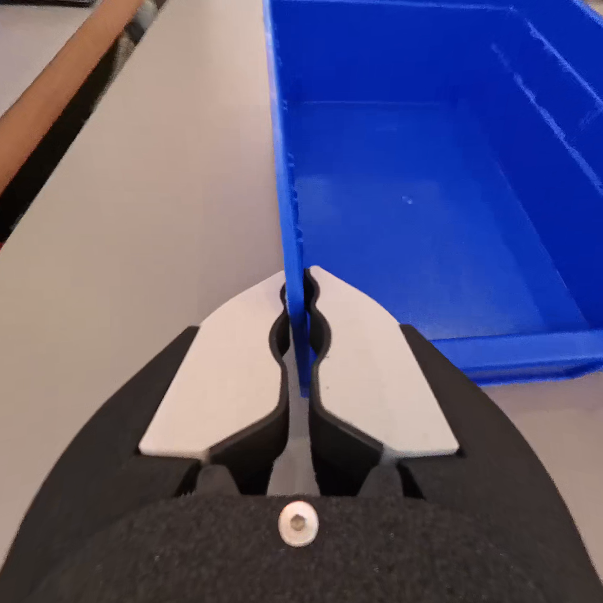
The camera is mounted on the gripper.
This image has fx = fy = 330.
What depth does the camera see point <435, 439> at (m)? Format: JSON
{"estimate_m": 0.065}
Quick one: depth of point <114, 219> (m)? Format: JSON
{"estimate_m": 0.232}
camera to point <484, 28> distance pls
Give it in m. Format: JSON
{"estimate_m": 0.265}
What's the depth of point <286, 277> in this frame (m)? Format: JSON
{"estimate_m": 0.114}
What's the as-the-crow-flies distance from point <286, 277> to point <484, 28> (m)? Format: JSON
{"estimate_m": 0.308}
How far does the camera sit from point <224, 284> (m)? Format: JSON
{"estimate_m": 0.212}
